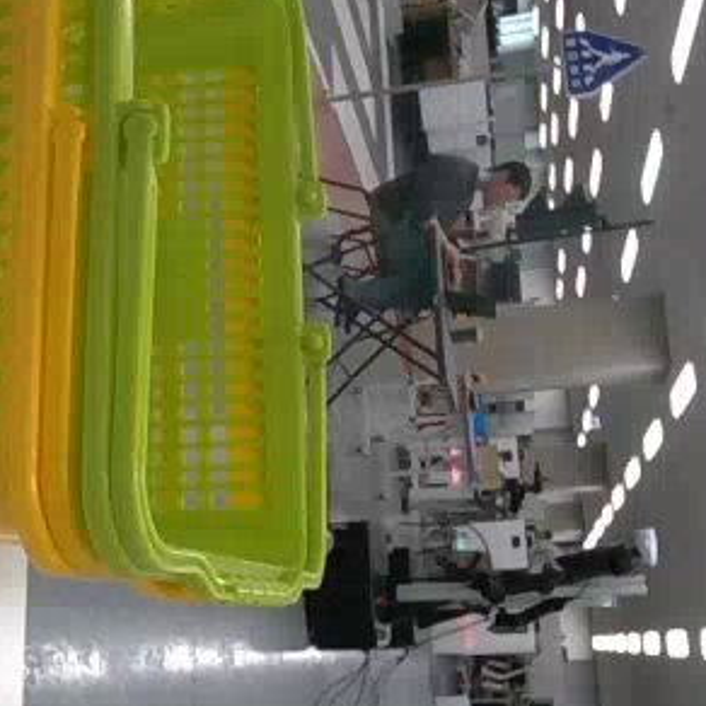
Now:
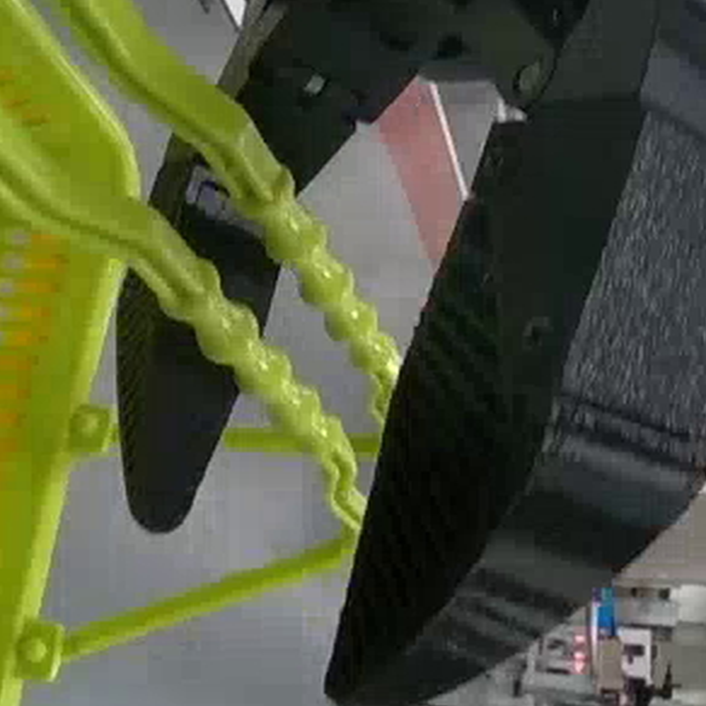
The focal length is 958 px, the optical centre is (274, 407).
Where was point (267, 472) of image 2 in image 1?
hidden
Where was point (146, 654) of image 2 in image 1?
hidden
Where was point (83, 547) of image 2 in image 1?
hidden
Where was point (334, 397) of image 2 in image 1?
hidden
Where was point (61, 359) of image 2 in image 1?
[276, 152]
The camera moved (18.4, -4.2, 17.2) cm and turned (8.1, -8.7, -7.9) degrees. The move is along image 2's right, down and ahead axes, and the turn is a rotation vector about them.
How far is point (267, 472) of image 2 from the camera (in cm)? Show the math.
Same point in image 1: hidden, so can't triangulate
Depth ≈ 293.6 cm
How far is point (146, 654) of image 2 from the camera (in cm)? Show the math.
Same point in image 1: hidden, so can't triangulate
Depth ≈ 224.3 cm
